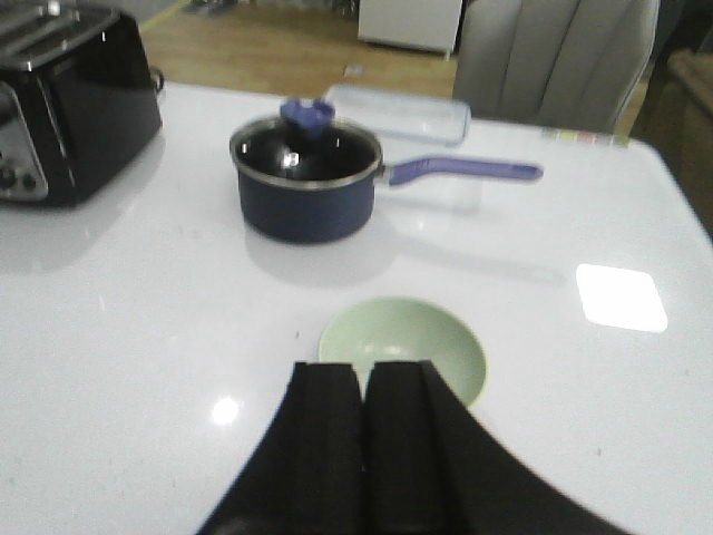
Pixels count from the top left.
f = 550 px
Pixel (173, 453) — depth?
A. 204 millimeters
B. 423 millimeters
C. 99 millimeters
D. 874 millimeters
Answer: B
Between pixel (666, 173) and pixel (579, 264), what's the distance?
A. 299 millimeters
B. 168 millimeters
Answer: A
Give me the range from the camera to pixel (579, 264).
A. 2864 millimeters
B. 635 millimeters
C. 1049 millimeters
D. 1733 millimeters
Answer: B
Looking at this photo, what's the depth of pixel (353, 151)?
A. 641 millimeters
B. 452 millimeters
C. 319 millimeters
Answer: A
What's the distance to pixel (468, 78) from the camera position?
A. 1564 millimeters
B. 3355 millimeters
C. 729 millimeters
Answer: A
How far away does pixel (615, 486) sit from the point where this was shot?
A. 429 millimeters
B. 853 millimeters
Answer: A
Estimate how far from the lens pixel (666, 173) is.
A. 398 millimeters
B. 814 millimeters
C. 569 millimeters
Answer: B
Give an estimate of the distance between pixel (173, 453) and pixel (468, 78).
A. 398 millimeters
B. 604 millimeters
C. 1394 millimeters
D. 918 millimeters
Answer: C
